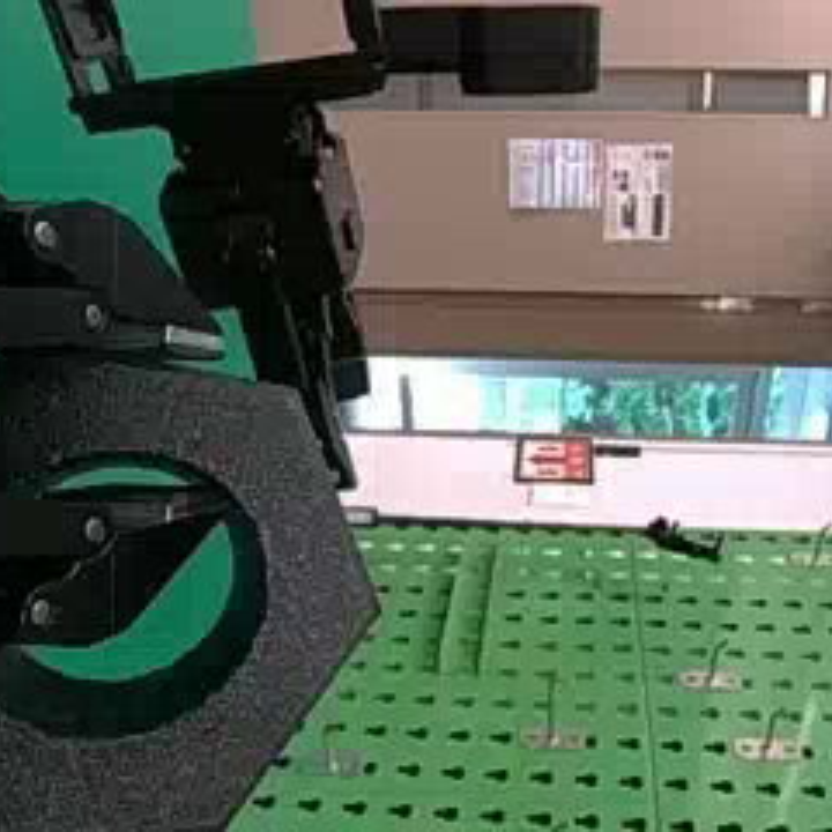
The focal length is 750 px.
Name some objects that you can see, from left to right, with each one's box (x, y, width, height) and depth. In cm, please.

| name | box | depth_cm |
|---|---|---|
| white paper notice | [510, 139, 90, 72] | 247.6 |
| red and white sign | [517, 437, 79, 48] | 168.9 |
| metal pegboard hook | [523, 673, 66, 79] | 87.5 |
| white paper notice | [607, 146, 66, 97] | 243.8 |
| metal pegboard hook | [676, 638, 69, 55] | 95.0 |
| metal pegboard hook | [731, 707, 73, 56] | 85.9 |

